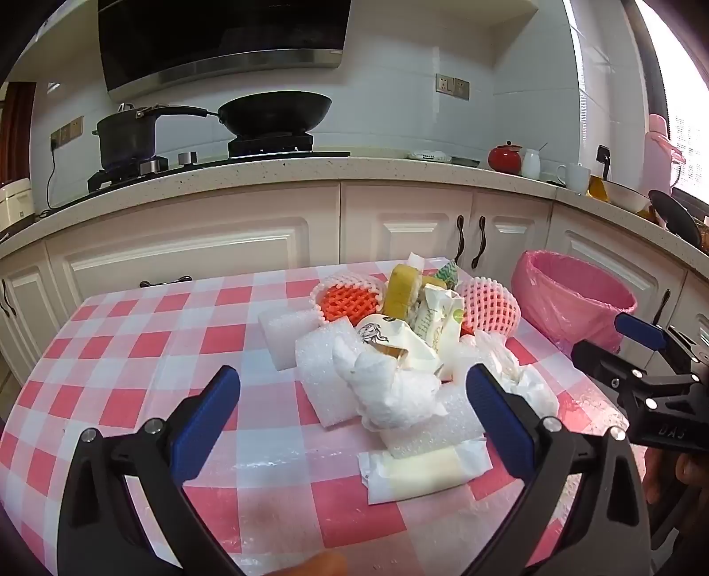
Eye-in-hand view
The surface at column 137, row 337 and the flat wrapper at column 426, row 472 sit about 15.3 inches from each other.
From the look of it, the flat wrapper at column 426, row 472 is 5.9 inches from the camera.
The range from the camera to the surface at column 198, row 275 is 18.6 inches.
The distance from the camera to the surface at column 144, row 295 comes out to 15.6 inches.
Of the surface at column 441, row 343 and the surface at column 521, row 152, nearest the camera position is the surface at column 441, row 343.
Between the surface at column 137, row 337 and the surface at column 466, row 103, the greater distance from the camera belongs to the surface at column 466, row 103.
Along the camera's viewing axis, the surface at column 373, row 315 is 10.2 inches out.
